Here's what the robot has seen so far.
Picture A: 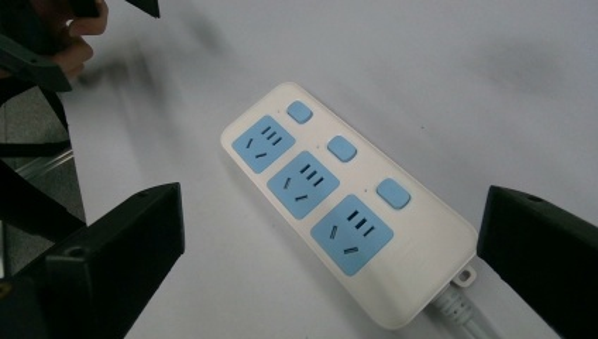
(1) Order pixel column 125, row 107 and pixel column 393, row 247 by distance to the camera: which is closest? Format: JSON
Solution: {"answer": "pixel column 393, row 247"}
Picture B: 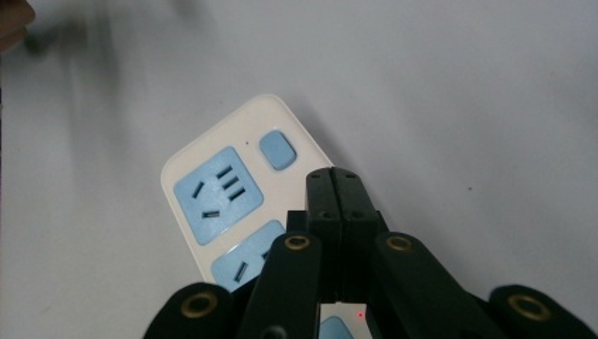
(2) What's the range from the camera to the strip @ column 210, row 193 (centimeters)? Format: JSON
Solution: {"answer_cm": 13.6}
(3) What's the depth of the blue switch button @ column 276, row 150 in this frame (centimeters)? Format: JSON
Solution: {"answer_cm": 13.4}
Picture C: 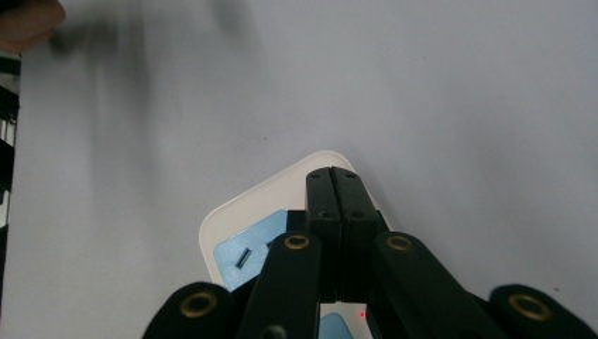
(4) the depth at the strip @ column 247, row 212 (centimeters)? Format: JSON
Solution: {"answer_cm": 12.7}
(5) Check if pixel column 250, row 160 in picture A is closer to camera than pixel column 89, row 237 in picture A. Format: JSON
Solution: {"answer": false}
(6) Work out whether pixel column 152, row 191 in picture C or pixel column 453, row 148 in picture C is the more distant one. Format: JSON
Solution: {"answer": "pixel column 152, row 191 in picture C"}
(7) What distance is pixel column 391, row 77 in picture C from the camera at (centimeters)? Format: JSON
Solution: {"answer_cm": 16.9}
